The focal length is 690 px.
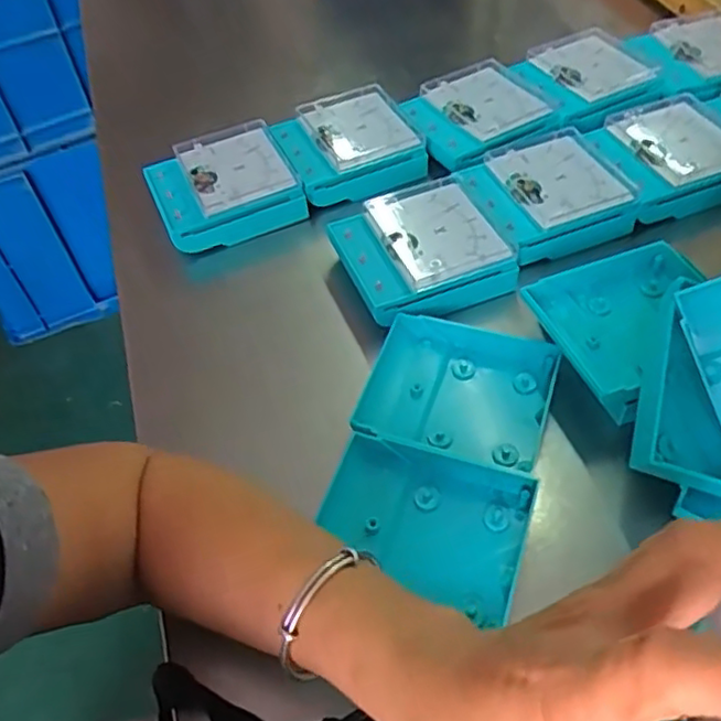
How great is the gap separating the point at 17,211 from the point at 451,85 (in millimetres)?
1024

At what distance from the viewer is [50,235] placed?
140.0 centimetres

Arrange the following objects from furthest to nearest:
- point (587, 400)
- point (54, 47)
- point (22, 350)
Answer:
point (22, 350), point (54, 47), point (587, 400)

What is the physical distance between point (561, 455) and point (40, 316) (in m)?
1.356

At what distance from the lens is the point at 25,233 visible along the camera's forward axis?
1370 mm

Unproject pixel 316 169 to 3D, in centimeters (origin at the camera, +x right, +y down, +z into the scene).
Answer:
(-3.7, -16.5, 59.4)

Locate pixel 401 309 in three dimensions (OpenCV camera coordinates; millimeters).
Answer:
(29, -36, 488)

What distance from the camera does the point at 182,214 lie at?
1.842 feet

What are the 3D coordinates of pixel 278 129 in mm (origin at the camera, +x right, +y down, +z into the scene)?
(-74, -207, 620)

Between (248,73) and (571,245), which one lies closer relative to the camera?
(571,245)

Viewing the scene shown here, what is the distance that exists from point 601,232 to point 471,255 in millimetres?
122

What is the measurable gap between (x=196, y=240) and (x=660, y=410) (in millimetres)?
366

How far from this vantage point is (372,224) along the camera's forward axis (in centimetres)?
52.5

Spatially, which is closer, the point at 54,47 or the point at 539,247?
the point at 539,247

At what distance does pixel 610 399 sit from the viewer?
16.37 inches

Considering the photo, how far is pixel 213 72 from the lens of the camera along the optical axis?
117.1 cm

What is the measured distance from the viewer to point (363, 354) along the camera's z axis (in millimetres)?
540

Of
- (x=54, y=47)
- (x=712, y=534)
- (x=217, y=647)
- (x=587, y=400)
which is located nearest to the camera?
(x=712, y=534)

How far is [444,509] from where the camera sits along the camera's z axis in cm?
41.1

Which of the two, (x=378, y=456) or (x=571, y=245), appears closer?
(x=378, y=456)

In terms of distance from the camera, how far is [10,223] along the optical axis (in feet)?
4.402

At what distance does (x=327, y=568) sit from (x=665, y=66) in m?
0.565

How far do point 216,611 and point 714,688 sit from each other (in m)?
0.224
